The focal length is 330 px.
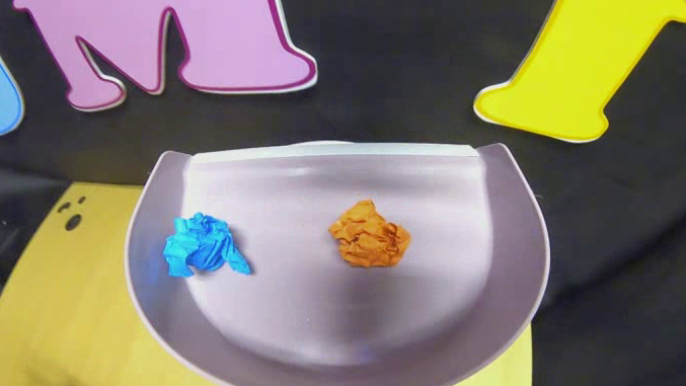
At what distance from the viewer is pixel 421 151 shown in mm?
184

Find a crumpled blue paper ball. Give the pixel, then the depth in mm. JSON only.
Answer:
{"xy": [203, 244], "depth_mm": 161}

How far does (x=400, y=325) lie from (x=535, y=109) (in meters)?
0.26

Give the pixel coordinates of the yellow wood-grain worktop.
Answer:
(53,348)

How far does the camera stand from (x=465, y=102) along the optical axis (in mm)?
285

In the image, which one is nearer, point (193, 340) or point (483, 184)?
point (193, 340)

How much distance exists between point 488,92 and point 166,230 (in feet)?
0.93

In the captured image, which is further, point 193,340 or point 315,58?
point 315,58

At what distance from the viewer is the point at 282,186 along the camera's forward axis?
0.18 metres

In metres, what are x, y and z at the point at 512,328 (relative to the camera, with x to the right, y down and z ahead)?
(0.068, 0.058, 0.105)

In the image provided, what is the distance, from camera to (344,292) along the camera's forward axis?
0.15 meters

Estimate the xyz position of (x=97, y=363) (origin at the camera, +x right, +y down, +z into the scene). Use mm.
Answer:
(-365, 262, 309)

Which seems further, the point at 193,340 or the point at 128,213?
the point at 128,213

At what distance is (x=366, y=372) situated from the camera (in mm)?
123

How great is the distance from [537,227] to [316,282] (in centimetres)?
11.3

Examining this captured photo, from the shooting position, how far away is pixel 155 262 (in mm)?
140

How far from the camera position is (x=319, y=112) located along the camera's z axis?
331 millimetres

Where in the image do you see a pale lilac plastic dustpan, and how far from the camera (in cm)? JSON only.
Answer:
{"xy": [336, 317], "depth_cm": 14.3}

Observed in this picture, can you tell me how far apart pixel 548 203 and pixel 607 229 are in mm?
140

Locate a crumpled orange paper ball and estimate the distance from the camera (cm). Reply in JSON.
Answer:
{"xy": [370, 233], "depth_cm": 16.6}

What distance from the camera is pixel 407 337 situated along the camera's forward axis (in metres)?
0.14
